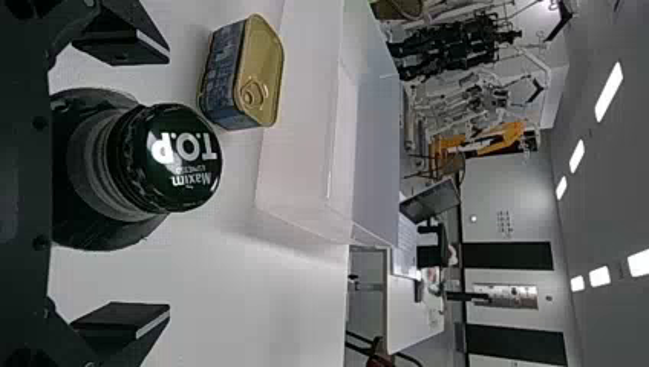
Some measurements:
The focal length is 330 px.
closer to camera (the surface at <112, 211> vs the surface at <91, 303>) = The surface at <112, 211>
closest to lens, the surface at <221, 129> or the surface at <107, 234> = The surface at <107, 234>
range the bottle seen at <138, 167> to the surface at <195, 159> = 20 millimeters
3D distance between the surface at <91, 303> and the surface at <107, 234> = 129 millimeters
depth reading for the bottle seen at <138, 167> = 85 millimeters
